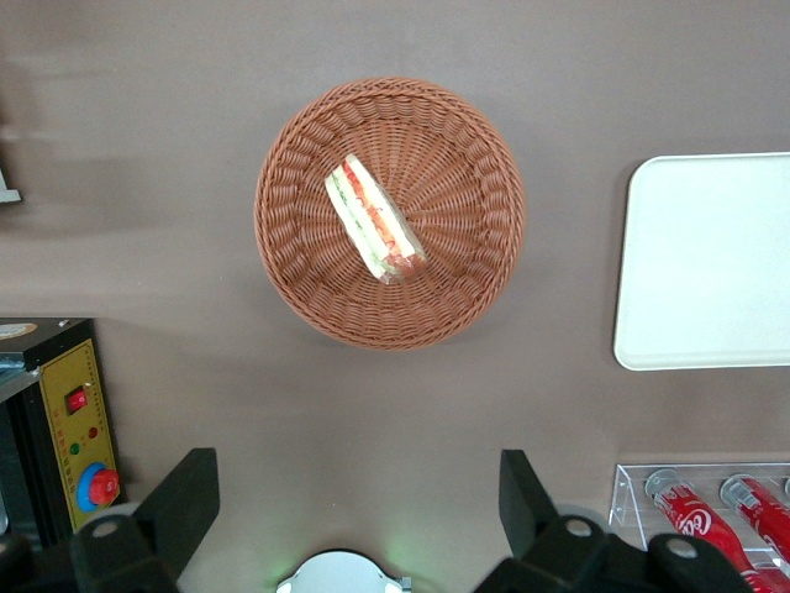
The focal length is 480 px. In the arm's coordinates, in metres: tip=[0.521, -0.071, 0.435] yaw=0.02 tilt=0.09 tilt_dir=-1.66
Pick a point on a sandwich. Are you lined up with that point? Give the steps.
Sandwich: pixel (372, 219)
Spot straight below the gripper: (386, 277)
Gap right in the picture ≈ -0.014 m
Gap up in the picture ≈ 0.053 m
Picture right, in the arm's axes = (cos(yaw), sin(yaw)) = (cos(0.02), sin(0.02)) = (1.000, 0.020)
Picture up, in the arm's axes = (-sin(yaw), cos(yaw)) = (-0.020, 1.000)
Move = gap right × picture right + gap up × picture up = -0.014 × (1.000, 0.020) + 0.053 × (-0.020, 1.000) = (-0.015, 0.053) m
New position = tip + move = (0.521, -0.071) + (-0.015, 0.053) = (0.506, -0.018) m
Length of the move = √((-0.015)² + 0.053²) = 0.055 m
Lined up (within 0.02 m)? 0.055 ≥ 0.02, so no
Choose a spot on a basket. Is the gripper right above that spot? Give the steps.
Basket: pixel (477, 172)
Spot straight below the gripper: (386, 277)
Gap right in the picture ≈ 0.101 m
Gap up in the picture ≈ 0.099 m
Picture right, in the arm's axes = (cos(yaw), sin(yaw)) = (cos(0.02), sin(0.02)) = (1.000, 0.020)
Picture up, in the arm's axes = (-sin(yaw), cos(yaw)) = (-0.020, 1.000)
Move = gap right × picture right + gap up × picture up = 0.101 × (1.000, 0.020) + 0.099 × (-0.020, 1.000) = (0.099, 0.101) m
New position = tip + move = (0.521, -0.071) + (0.099, 0.101) = (0.620, 0.030) m
Length of the move = √(0.099² + 0.101²) = 0.141 m
Lined up (within 0.02 m)? 0.141 ≥ 0.02, so no
